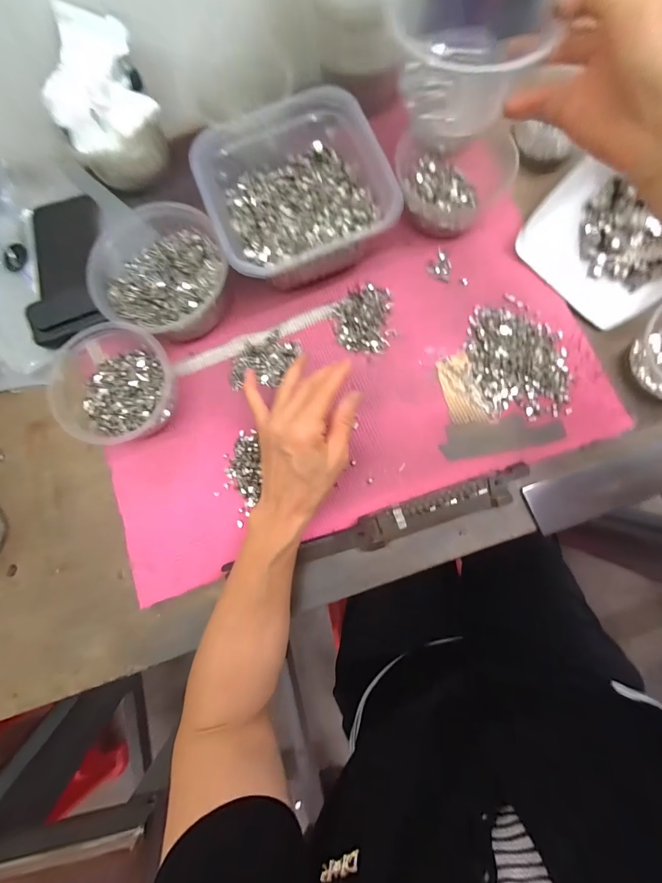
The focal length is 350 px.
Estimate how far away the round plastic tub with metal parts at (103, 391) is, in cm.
35.6
